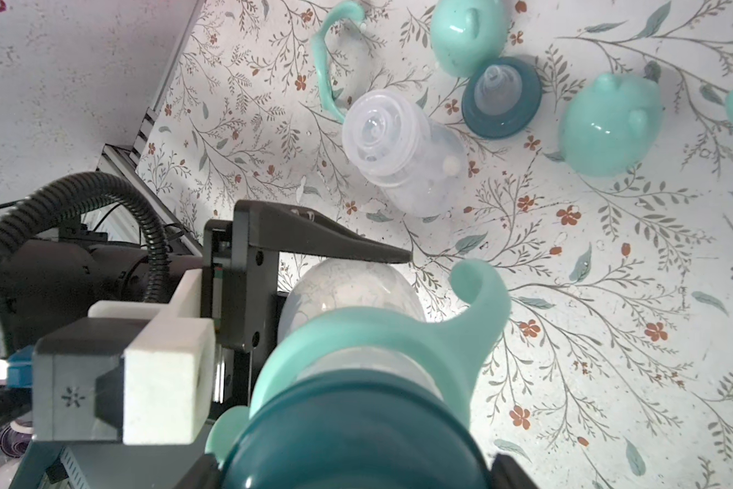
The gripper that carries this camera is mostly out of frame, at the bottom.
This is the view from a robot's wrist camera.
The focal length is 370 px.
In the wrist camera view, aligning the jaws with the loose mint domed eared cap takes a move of 18 centimetres right and 6 centimetres up.
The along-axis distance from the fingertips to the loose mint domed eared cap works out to 22 centimetres.
